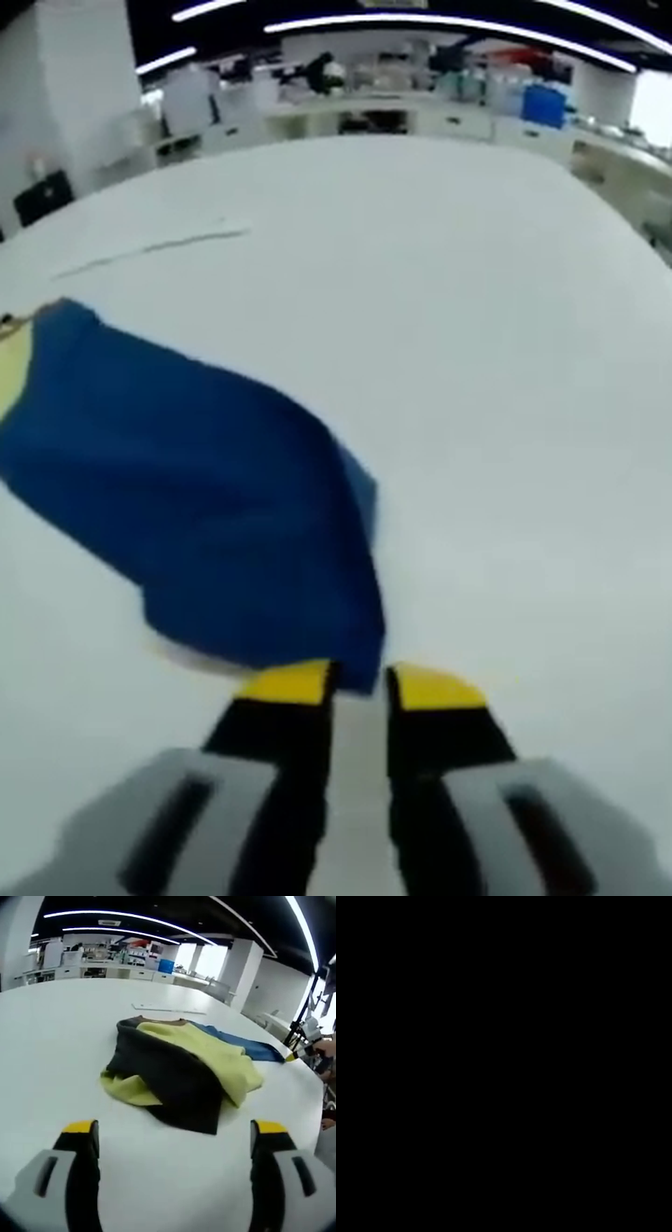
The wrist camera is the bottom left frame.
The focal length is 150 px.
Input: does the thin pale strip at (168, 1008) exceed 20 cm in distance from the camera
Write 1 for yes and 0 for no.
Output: 1
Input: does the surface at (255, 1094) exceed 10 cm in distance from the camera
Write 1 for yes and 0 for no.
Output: 1
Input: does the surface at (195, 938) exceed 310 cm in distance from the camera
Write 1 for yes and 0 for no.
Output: 1
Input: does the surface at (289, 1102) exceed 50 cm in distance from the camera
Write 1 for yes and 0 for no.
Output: 0
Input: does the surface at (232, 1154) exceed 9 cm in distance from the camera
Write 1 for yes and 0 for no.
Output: 1
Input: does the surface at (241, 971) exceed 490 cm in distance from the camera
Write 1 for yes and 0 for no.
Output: 0
